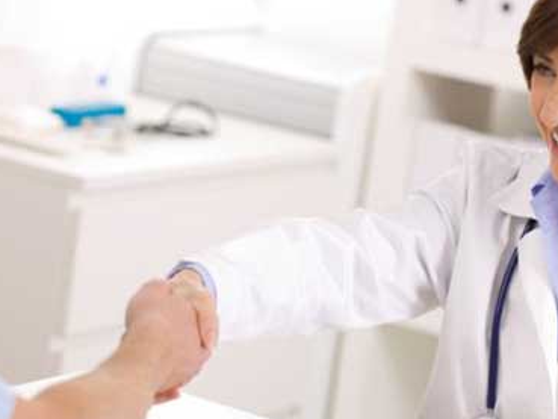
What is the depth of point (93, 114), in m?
3.40
